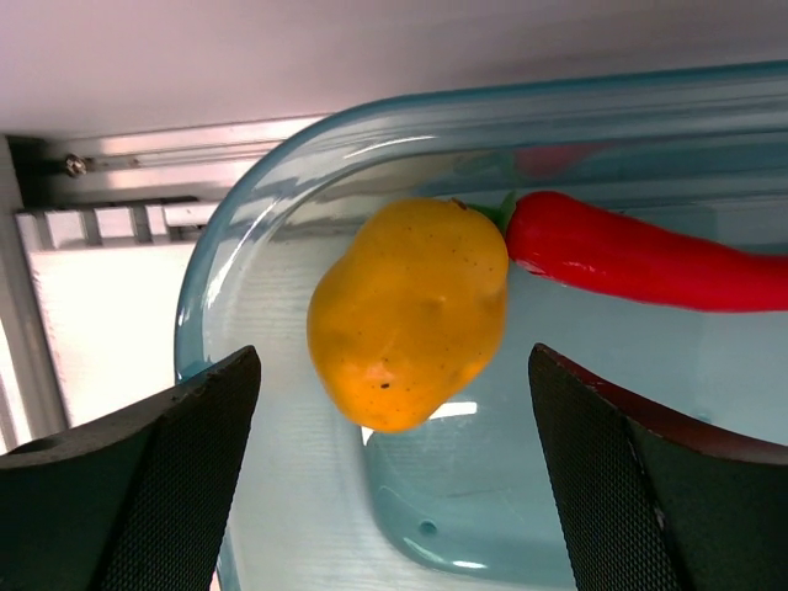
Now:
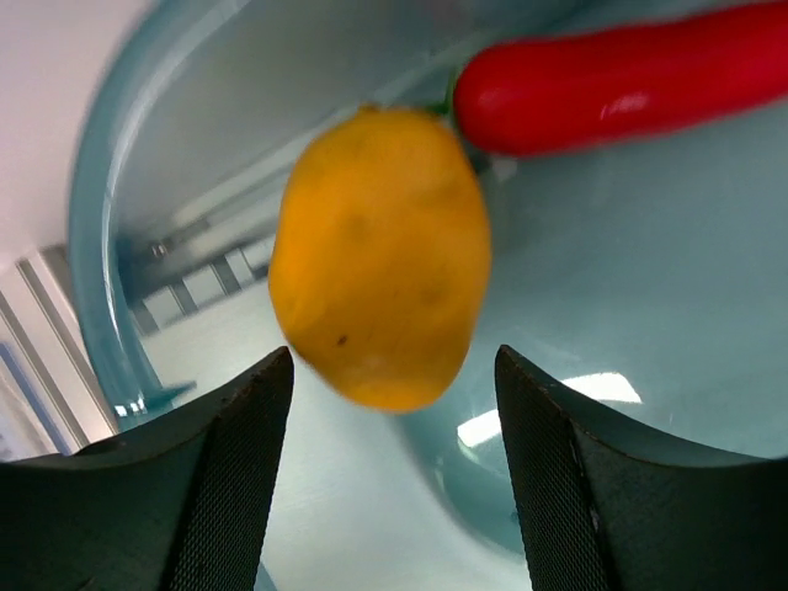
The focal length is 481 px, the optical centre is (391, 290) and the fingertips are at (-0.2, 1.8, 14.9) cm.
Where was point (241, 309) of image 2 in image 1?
[147, 260]
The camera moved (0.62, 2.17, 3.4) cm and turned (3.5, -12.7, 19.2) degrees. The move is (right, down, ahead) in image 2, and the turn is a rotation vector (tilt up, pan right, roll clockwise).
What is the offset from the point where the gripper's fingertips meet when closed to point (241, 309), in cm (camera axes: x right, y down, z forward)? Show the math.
In image 1: (147, 260)
Lens distortion: small
Without the rotation = (147, 260) rotated by (-3.5, 12.7, -19.2) degrees = (275, 349)
Disparity in y = 349 − 309 = 40 px
Pixels from centre = 349 − 290 = 59 px
Depth = (focal length × move down − pixels from centre × move ahead) ÷ disparity = (481 × 2.17 − 59 × 3.4) ÷ 40 = (1043.77 − 200.6) ÷ 40 = 843.17 ÷ 40 = 21.1 cm
Right of the camera = (x − centre x) × depth ÷ focal length = (241 − 391) × 21.1 ÷ 481 = -6.6 cm
Down from the camera = (y − centre y) × depth ÷ focal length = (309 − 290) × 21.1 ÷ 481 = 0.8 cm
From the fingertips = (right, down, depth) − fingertips = (-6.6, 0.8, 21.1) − (-0.2, 1.8, 14.9) = (-6.4, -1.0, 6.2) cm
Would the fingertips close on that exact spot? no
